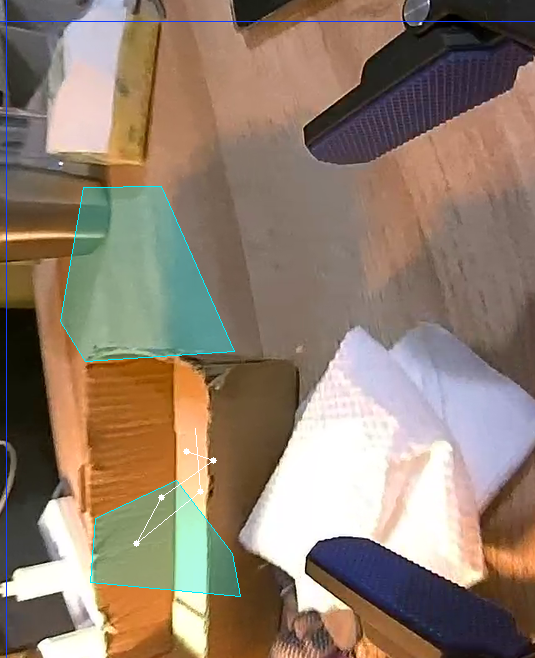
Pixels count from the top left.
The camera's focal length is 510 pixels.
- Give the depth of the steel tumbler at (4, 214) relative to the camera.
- 0.349 m.
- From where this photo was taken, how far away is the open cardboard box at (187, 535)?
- 0.347 m.
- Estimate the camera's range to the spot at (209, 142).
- 0.321 m.
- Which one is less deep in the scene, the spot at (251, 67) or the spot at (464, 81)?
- The spot at (464, 81).
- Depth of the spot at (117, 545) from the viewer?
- 0.327 m.
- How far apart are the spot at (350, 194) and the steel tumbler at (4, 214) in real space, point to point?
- 0.261 m.
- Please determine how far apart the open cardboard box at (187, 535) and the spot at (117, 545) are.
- 0.052 m.
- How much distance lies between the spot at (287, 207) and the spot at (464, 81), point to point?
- 0.206 m.
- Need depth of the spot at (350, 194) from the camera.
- 0.248 m.
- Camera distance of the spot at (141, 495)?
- 0.338 m.
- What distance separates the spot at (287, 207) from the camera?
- 0.279 m.
